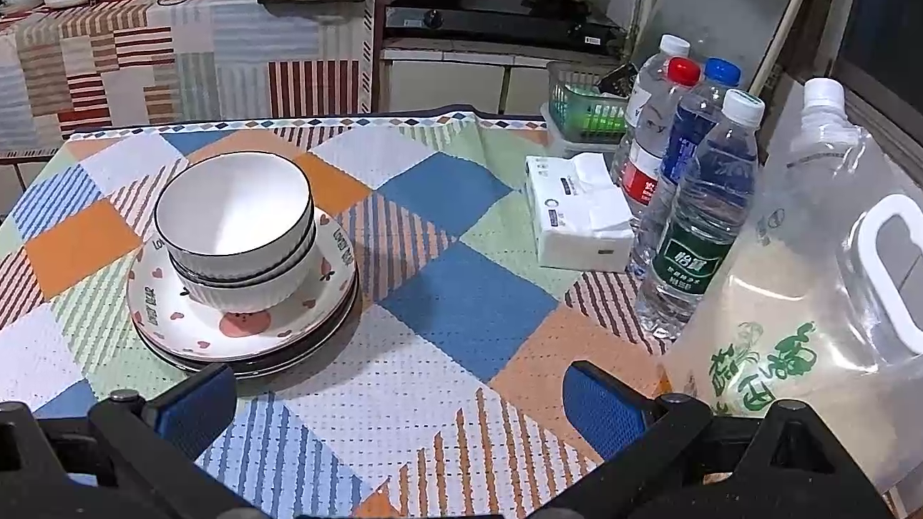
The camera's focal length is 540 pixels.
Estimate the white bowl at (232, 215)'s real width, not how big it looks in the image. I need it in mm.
approx. 109 mm
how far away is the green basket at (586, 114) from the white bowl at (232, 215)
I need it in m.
approx. 0.418 m
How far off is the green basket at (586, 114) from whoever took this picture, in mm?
approx. 583 mm
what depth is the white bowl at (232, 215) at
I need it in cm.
approx. 37.5 cm
